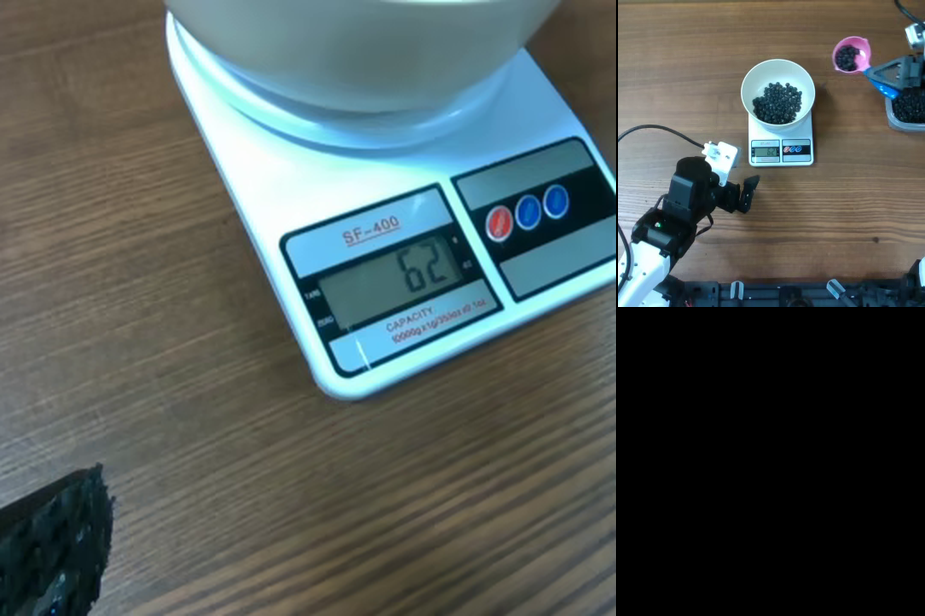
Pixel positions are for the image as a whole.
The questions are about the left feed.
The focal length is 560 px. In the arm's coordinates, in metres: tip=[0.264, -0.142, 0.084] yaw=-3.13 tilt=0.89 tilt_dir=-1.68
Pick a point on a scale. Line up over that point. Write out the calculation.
Scale: pixel (415, 257)
Spot straight below the gripper: (332, 531)
Gap right in the image ≈ 0.025 m
Gap up in the image ≈ 0.094 m
Image right, in the arm's axes = (cos(yaw), sin(yaw)) = (cos(-3.13), sin(-3.13)) = (-1.000, -0.012)
Image up, in the arm's axes = (-sin(yaw), cos(yaw)) = (0.012, -1.000)
Move = gap right × image right + gap up × image up = 0.025 × (-1.000, -0.012) + 0.094 × (0.012, -1.000) = (-0.024, -0.094) m
New position = tip + move = (0.264, -0.142) + (-0.024, -0.094) = (0.240, -0.236) m
Distance to move = √((-0.024)² + (-0.094)²) = 0.097 m
Lined up before moving (within 0.02 m)? 0.097 ≥ 0.02, so no
